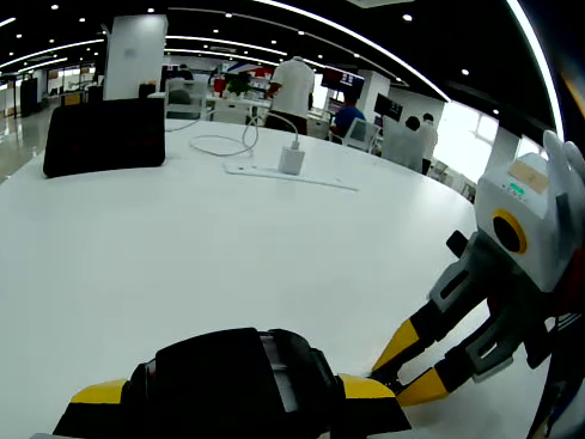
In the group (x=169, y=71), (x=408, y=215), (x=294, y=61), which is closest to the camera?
(x=408, y=215)

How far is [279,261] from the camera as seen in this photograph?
25.4 centimetres

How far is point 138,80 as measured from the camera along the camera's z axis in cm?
398.8

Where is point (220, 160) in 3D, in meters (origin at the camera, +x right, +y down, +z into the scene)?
(-0.140, -0.121, 0.490)

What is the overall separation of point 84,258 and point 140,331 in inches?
4.05

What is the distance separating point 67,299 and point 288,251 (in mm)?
221

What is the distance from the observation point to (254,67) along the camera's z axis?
5.604m

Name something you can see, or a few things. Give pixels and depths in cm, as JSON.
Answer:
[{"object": "case", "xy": [227, 403], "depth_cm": 5.7}]

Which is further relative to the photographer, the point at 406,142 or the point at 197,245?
the point at 406,142

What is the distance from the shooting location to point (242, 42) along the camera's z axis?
201.70 inches

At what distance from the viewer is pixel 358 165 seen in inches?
33.07

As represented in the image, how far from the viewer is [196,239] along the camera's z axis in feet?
0.807

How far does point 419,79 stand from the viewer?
4.809 m

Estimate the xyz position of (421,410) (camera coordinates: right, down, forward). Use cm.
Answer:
(11.4, 14.2, 14.1)

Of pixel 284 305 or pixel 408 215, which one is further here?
pixel 408 215

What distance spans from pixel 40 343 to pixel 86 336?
0.040 metres

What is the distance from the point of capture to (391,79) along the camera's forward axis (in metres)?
5.599

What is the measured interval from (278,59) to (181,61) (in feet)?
7.915
